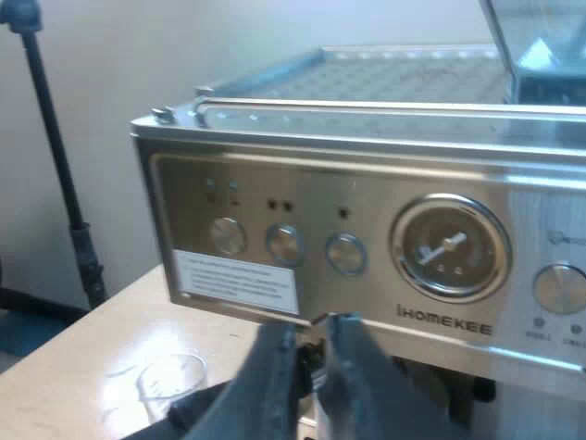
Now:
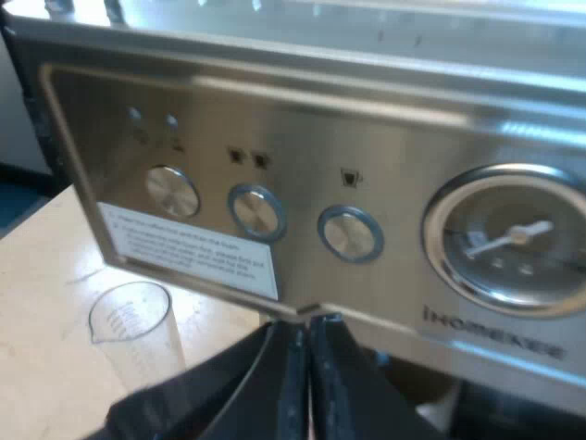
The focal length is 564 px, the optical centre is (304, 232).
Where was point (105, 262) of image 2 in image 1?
[173, 300]
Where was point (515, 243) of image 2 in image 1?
[447, 250]
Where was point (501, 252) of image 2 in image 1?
[441, 259]
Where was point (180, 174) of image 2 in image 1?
[234, 221]
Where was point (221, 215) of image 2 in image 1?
[260, 249]
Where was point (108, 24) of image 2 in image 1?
[196, 128]
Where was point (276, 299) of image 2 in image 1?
[296, 314]
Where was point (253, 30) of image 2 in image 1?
[284, 128]
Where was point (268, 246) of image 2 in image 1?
[291, 270]
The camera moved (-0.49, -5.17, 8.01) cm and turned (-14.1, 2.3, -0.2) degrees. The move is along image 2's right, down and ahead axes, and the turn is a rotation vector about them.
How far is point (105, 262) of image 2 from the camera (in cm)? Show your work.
Same point in image 1: (173, 300)
Lens distortion: small
With the camera's turn undone = (173, 300) rotated by (14.1, -2.3, 0.2) degrees = (149, 160)
Disparity in y = 160 - 262 = -102 px
Pixels from centre = 160 - 232 = -72 px
Depth = (focal length * move down - pixels from centre * move ahead) / disparity = (564 * (-5.17) - (-72) * 8.01) / (-102) = (-2915.88 - (-576.72)) / (-102) = -2339.16 / (-102) = 22.9 cm
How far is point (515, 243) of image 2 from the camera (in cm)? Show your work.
Same point in image 1: (447, 250)
Lens distortion: small
With the camera's turn undone = (447, 250) rotated by (14.1, -2.3, 0.2) degrees = (426, 110)
Disparity in y = 110 - 243 = -133 px
Pixels from centre = 110 - 232 = -122 px
Depth = (focal length * move down - pixels from centre * move ahead) / disparity = (564 * (-5.17) - (-122) * 8.01) / (-133) = (-2915.88 - (-977.22)) / (-133) = -1938.66 / (-133) = 14.6 cm
